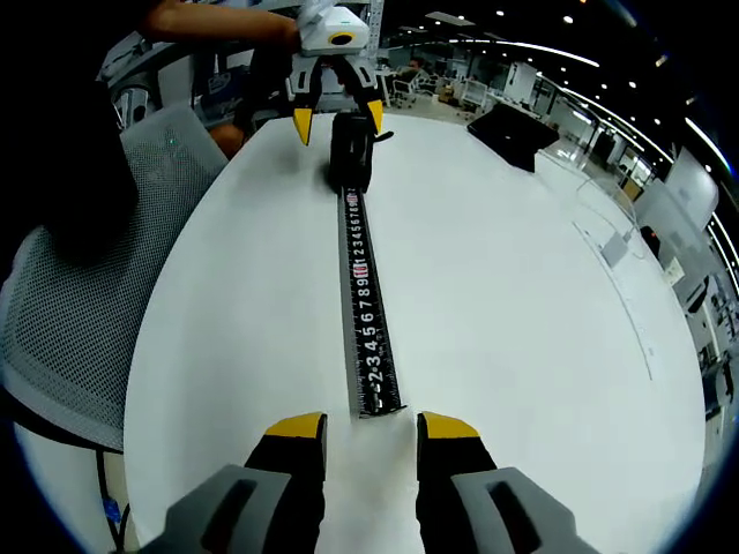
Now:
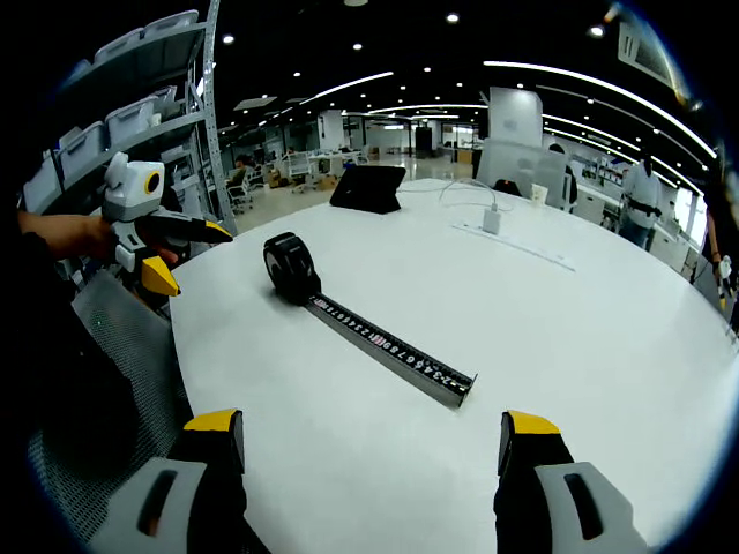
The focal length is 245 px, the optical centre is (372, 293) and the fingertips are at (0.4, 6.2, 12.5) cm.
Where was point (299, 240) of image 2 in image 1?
[370, 124]
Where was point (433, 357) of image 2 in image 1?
[390, 339]
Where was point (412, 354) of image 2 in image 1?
[374, 314]
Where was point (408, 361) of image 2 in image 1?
[361, 317]
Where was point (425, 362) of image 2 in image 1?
[376, 334]
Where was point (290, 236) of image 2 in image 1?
[366, 116]
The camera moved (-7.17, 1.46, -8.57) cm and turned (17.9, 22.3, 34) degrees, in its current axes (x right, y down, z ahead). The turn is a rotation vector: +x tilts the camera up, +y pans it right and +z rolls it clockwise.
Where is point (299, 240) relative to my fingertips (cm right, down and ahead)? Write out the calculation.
Same point in image 1: (370, 124)
Lens distortion: too large to triangulate
Depth by eye ~ 29.9 cm
Right of the camera ~ -9.4 cm
Down from the camera ~ -6.8 cm
From the fingertips = (right, down, depth) - fingertips = (-9.4, -6.8, 29.9) - (0.4, 6.2, 12.5) = (-9.8, -13.0, 17.4) cm
Is that point where the fingertips would close? no
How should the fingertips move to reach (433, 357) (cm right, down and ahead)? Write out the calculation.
Same point in image 1: (390, 339)
Lens distortion: small
Without the rotation = (390, 339) rotated by (-17.9, -22.3, -34) degrees = (345, 433)
Shift in x = 345 - 433 = -88 px
Pixels from centre = 345 - 372 = -27 px
Depth = (focal length * move right - pixels from centre * move ahead) / shift = (245 * (-7.17) - (-27) * (-8.57)) / (-88) = (-1756.65 - 231.39) / (-88) = -1988.04 / (-88) = 22.6 cm
Right of the camera ~ 5.9 cm
Down from the camera ~ 6.2 cm
From the fingertips = (right, down, depth) - fingertips = (5.9, 6.2, 22.6) - (0.4, 6.2, 12.5) = (5.5, 0.0, 10.1) cm
Is that point where the fingertips would close? no
